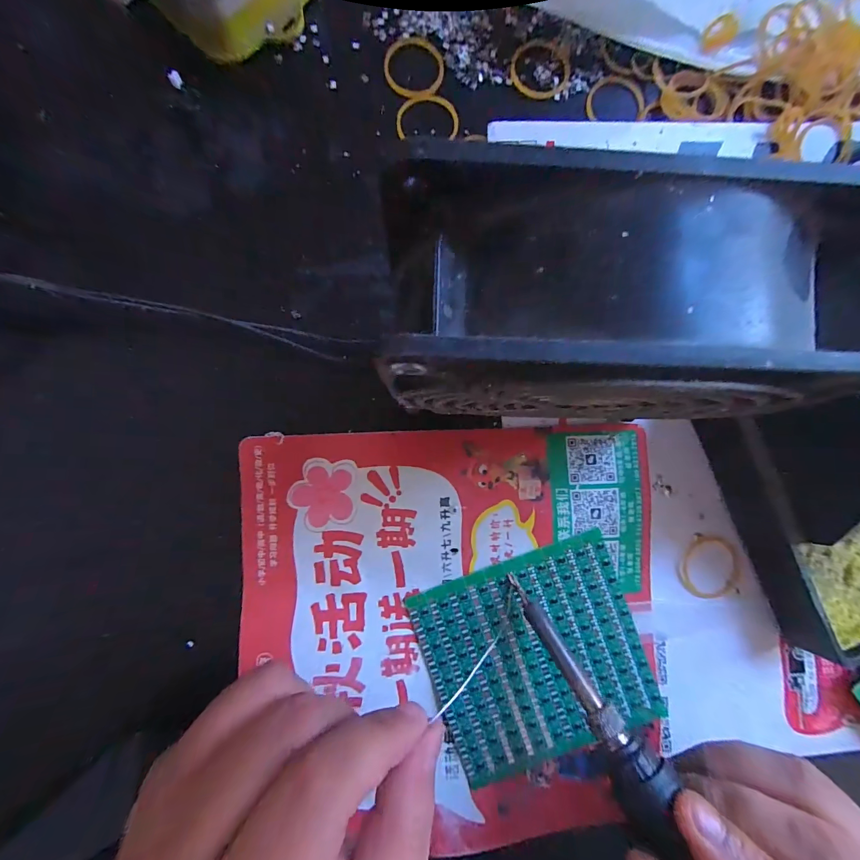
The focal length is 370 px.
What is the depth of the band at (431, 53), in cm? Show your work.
Edge pixels: (413, 36), (413, 98)
Physical size: about 3.1 cm
Size in the image = 98 - 36 = 62 px
Distance from the camera = focal length * physical size / size in the image = 370 * 3.1 / 62 = 18.5 cm
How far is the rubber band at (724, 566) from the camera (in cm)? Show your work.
Edge pixels: (676, 566), (743, 566)
Physical size: about 3.4 cm
Size in the image = 743 - 676 = 67 px
Distance from the camera = focal length * physical size / size in the image = 370 * 3.4 / 67 = 18.8 cm
